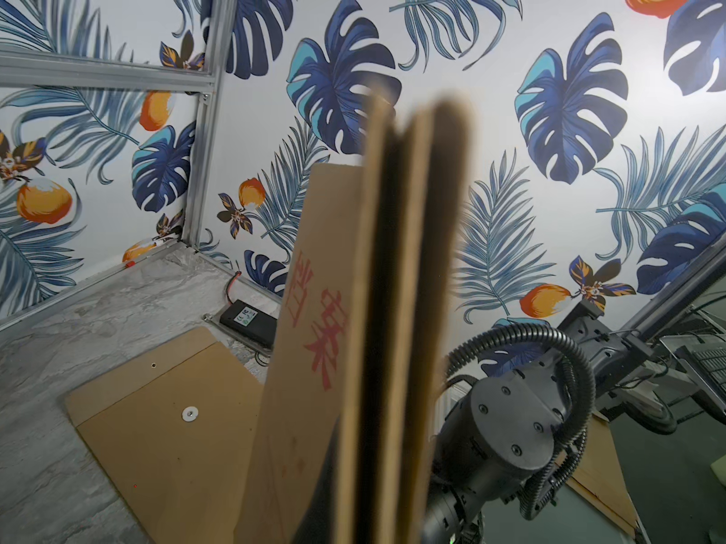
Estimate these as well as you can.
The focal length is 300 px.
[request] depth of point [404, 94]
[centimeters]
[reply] 57.7 cm
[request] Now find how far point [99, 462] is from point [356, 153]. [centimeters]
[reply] 64.0 cm
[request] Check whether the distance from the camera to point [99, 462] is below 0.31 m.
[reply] No
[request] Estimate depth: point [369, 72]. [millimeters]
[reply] 579 mm
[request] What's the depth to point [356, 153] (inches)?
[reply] 25.7 in
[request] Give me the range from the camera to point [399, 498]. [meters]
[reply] 0.064 m
